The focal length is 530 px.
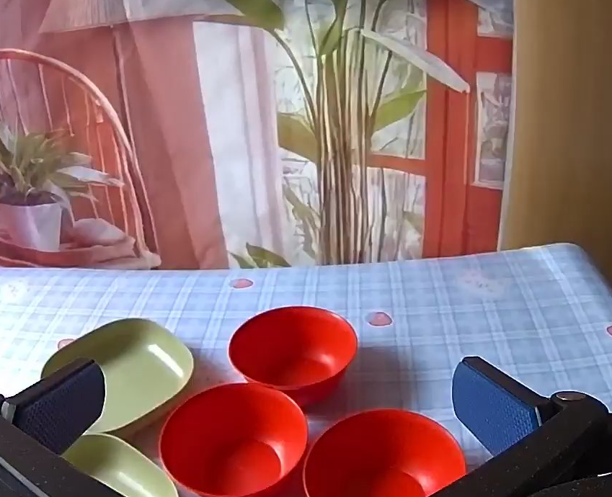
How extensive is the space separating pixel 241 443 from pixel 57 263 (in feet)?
1.842

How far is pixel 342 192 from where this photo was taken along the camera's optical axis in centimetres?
73.5

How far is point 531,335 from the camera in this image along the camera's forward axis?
0.549 metres

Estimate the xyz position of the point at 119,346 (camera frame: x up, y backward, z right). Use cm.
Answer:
(-11.0, -56.8, -20.6)

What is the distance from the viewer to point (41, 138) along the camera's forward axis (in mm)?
739

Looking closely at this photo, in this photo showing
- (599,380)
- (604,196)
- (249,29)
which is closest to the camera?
(599,380)

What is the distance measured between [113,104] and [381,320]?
463 millimetres

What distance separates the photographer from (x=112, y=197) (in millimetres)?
787

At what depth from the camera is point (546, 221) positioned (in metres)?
0.718

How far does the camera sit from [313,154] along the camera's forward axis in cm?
71.3

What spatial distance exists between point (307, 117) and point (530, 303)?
0.365 meters

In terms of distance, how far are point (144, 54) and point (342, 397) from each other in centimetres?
49.4

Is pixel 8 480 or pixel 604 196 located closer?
pixel 8 480

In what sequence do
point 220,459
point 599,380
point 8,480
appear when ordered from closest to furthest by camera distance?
point 8,480, point 220,459, point 599,380

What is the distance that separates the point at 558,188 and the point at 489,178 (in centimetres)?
11.1

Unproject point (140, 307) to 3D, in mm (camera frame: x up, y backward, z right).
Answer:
(-75, -653, -207)

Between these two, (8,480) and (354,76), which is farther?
(354,76)

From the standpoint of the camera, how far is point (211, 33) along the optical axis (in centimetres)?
63.7

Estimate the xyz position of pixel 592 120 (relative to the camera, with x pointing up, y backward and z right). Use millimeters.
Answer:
(170, -644, 390)

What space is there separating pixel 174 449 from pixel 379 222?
441 millimetres

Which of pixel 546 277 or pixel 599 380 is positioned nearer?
pixel 599 380

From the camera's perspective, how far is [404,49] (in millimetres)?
619

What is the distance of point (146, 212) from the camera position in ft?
2.623
